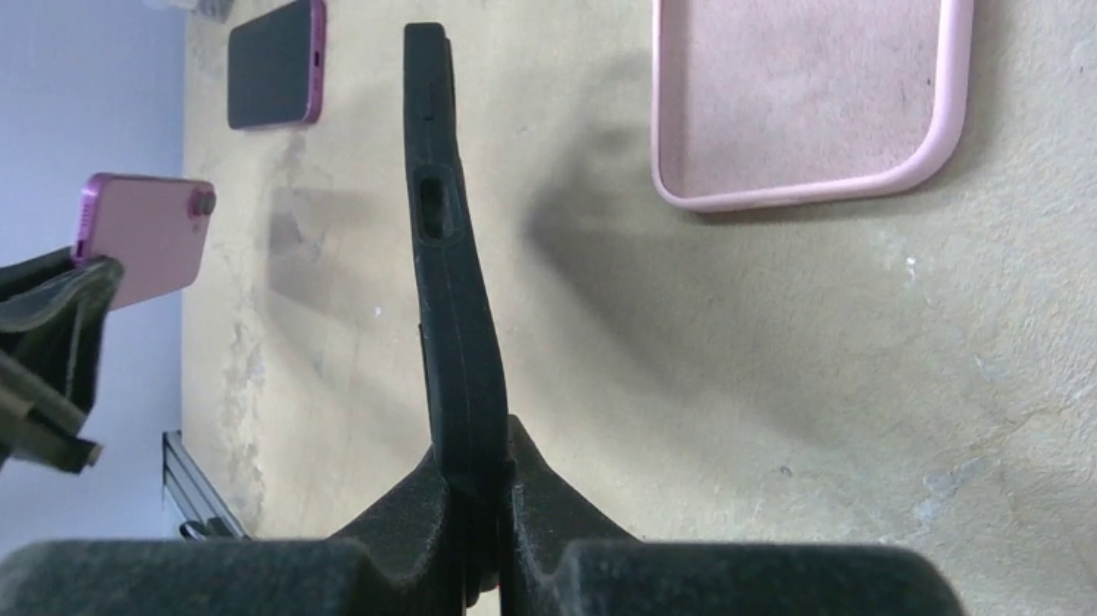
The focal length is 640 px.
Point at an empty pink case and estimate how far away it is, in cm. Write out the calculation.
Pixel: (812, 96)
Opposite edges: (652, 106), (965, 106)
Size in pixels = 965 − 652 = 313 px
Real size ≈ 7.7 cm
Depth = focal length × real size ÷ size in pixels = 640 × 7.7 ÷ 313 = 15.7 cm
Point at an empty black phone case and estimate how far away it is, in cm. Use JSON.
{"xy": [450, 250], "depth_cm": 11.7}
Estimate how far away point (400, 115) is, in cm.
31.0
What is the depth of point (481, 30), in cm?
25.8
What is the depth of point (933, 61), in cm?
13.6
